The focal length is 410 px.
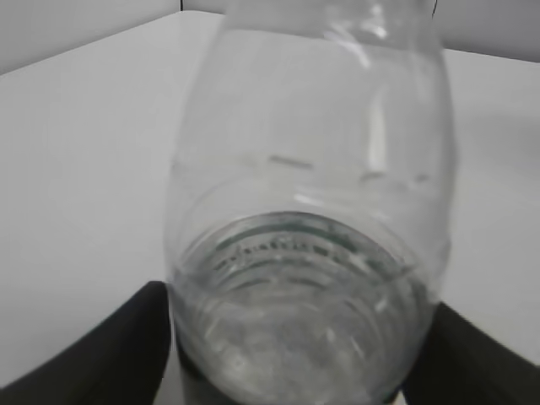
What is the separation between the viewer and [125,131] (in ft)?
1.084

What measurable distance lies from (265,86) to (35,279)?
0.278 metres

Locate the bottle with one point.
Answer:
(308,219)

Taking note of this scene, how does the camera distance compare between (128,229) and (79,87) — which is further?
(79,87)

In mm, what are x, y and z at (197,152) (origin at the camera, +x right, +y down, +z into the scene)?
(-59, -30, 321)

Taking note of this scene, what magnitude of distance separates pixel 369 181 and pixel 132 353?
238 millimetres

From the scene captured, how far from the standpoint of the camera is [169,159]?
0.308 metres

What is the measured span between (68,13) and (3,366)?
429mm

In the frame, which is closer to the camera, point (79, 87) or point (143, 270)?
point (143, 270)

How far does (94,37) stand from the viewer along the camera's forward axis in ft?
1.662

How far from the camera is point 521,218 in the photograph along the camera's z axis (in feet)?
0.933

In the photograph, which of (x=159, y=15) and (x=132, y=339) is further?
(x=159, y=15)

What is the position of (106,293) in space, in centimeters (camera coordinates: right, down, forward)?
(-8.1, 5.0, 20.5)

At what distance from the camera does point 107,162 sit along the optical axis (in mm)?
293

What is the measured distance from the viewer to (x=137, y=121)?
0.347m

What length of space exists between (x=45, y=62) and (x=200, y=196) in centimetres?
25.1

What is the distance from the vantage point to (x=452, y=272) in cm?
23.0

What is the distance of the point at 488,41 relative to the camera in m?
0.598
